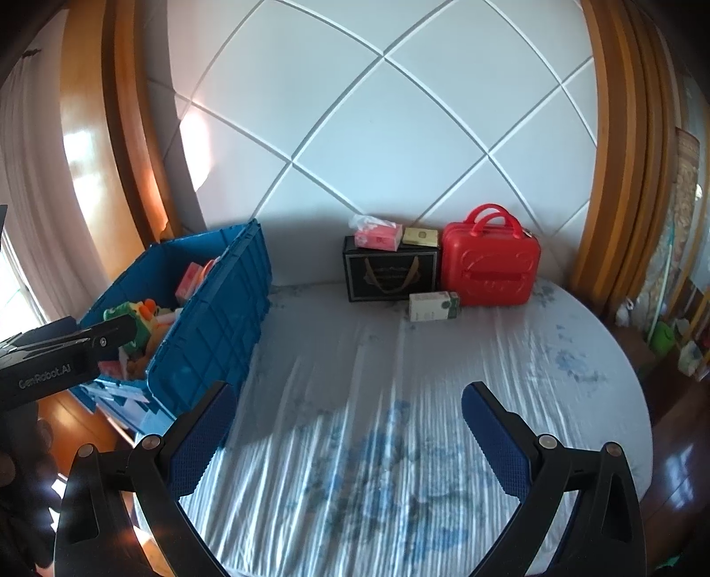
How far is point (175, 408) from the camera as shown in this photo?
327mm

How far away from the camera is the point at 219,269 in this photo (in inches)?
20.43

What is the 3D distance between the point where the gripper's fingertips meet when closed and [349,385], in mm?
517

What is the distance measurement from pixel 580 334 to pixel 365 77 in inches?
38.80

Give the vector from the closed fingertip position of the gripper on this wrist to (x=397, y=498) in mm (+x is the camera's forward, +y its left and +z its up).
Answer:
(271, -87, -319)

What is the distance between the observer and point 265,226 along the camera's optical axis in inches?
33.79

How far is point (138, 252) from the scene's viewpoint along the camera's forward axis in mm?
740

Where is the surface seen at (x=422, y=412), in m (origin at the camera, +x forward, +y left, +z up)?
(0.541, -0.156, -0.235)

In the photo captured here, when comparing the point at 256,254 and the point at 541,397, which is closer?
the point at 541,397

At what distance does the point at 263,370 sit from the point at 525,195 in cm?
98.2

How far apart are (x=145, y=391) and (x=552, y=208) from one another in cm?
120.4

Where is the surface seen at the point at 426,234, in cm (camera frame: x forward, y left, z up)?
(77.8, -23.0, 20.6)

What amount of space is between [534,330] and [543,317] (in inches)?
3.32

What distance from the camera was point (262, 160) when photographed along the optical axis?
2.365 feet

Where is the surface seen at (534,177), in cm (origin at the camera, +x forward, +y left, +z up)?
(68.5, -61.8, 42.0)

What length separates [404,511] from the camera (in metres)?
0.378

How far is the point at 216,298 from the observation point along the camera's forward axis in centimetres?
47.6

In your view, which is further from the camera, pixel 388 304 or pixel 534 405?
pixel 388 304

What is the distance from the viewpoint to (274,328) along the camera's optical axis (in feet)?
2.650

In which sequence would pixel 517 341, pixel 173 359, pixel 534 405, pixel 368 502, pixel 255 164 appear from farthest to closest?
1. pixel 255 164
2. pixel 517 341
3. pixel 534 405
4. pixel 368 502
5. pixel 173 359

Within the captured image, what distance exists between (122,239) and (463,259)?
44.30 inches

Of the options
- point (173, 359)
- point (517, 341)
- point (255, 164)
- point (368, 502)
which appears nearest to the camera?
point (173, 359)

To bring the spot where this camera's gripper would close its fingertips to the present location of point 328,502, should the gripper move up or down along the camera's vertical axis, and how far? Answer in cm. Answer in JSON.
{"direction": "down", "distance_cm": 33.1}

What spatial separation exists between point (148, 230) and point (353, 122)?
2.487 feet

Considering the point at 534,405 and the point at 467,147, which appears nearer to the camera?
the point at 534,405

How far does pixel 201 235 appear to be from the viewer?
74.7cm

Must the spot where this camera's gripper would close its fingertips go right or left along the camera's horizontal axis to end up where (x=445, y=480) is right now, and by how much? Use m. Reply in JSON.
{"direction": "right", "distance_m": 0.179}
